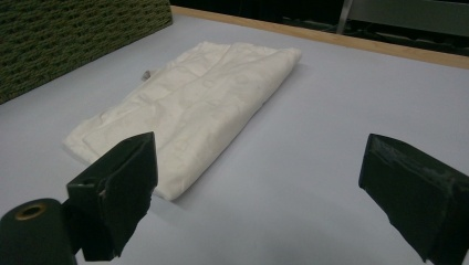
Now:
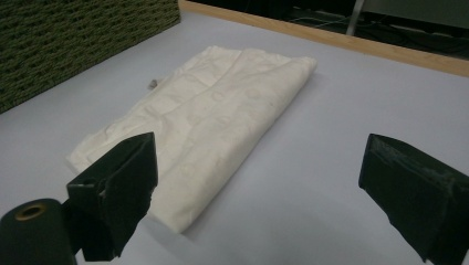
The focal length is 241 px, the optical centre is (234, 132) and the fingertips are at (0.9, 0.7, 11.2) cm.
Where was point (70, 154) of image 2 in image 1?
[66, 137]
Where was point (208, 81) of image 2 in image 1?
[199, 71]
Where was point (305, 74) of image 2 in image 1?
[291, 63]
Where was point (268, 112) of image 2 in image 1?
[256, 94]
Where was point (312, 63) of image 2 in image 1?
[297, 53]
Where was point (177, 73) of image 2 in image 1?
[169, 65]
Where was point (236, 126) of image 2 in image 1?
[226, 106]
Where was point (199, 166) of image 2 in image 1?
[191, 141]
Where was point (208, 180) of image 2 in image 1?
[199, 153]
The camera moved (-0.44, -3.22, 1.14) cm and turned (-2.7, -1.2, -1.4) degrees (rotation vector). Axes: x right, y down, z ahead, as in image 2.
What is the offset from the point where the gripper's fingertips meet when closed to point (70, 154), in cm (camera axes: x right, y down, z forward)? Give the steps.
Same point in image 1: (66, 137)
Lens distortion: small
Corrected for the turn = (66, 137) rotated by (2.7, 1.2, 1.4) degrees = (73, 122)
Disparity in y = 122 - 154 = -32 px
Pixels from centre = 122 - 132 = -10 px
Depth = (focal length * move down - pixels from centre * move ahead) / disparity = (241 * (-3.22) - (-10) * 1.14) / (-32) = (-776.02 - (-11.4)) / (-32) = -764.62 / (-32) = 23.9 cm
Right of the camera = (x - centre x) * depth / focal length = (70 - 234) * 23.9 / 241 = -16.3 cm
Down from the camera = (y - centre y) * depth / focal length = (154 - 132) * 23.9 / 241 = 2.2 cm
From the fingertips = (right, down, depth) - fingertips = (-16.3, 2.2, 23.9) - (0.9, 0.7, 11.2) = (-17.2, 1.5, 12.7) cm
Is that point where the fingertips would close? no
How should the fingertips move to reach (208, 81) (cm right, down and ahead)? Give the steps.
Same point in image 1: (199, 71)
Lens distortion: small
Corrected for the turn = (199, 71) rotated by (2.7, 1.2, 1.4) degrees = (205, 58)
Disparity in y = 58 - 81 = -23 px
Pixels from centre = 58 - 132 = -74 px
Depth = (focal length * move down - pixels from centre * move ahead) / disparity = (241 * (-3.22) - (-74) * 1.14) / (-23) = (-776.02 - (-84.36)) / (-23) = -691.66 / (-23) = 30.1 cm
Right of the camera = (x - centre x) * depth / focal length = (208 - 234) * 30.1 / 241 = -3.2 cm
Down from the camera = (y - centre y) * depth / focal length = (81 - 132) * 30.1 / 241 = -6.4 cm
From the fingertips = (right, down, depth) - fingertips = (-3.2, -6.4, 30.1) - (0.9, 0.7, 11.2) = (-4.1, -7.1, 18.9) cm
Is that point where the fingertips would close? no
